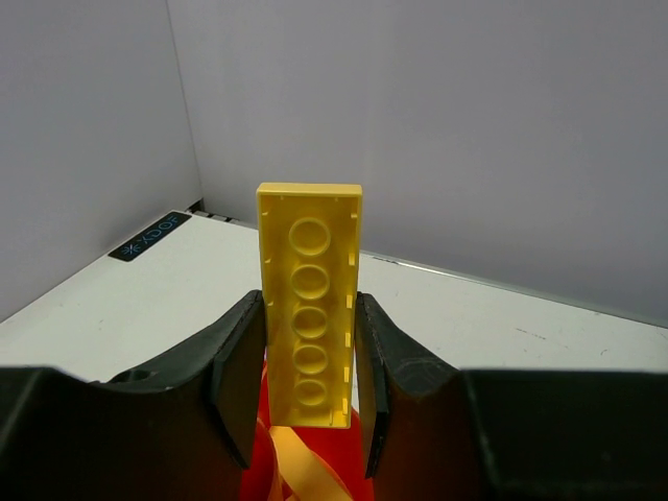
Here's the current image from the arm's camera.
| the point at 397,237 depth estimate | 490mm |
| the point at 502,315 depth estimate | 378mm |
| the point at 529,134 depth estimate | 375mm |
| the point at 81,157 depth estimate | 406mm |
| the point at 623,27 depth estimate | 312mm |
| the point at 110,167 depth estimate | 438mm |
| the point at 106,119–the point at 502,315 distance | 439mm |
